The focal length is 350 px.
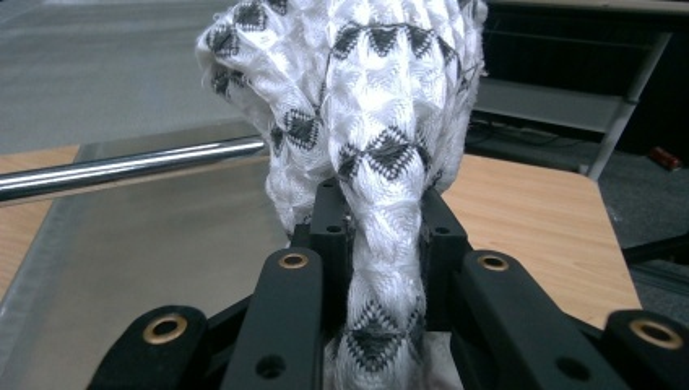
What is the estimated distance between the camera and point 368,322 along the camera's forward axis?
0.227 ft

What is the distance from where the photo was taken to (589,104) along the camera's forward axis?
140.5cm

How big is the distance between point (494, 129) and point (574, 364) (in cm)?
191.7

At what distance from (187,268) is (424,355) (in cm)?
30.4

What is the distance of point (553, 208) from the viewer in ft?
1.308

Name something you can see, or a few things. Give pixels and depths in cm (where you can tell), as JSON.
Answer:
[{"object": "chrome bar", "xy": [122, 169]}, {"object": "cloth", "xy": [366, 98], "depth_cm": 7.4}]

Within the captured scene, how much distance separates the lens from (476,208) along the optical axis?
0.399 metres

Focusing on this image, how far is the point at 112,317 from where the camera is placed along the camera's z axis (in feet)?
0.936

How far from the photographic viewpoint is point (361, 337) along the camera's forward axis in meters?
0.069

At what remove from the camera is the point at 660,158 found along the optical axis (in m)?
1.654

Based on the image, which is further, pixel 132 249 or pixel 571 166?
pixel 571 166

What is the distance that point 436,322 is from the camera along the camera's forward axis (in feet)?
0.252

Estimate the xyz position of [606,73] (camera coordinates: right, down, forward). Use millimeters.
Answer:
(1009, -464, 1343)

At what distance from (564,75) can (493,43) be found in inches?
12.38

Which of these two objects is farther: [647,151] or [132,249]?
[647,151]

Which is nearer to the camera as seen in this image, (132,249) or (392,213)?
(392,213)

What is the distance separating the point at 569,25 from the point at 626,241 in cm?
82.5

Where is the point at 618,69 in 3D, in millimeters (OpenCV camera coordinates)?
(1035, -475, 1321)
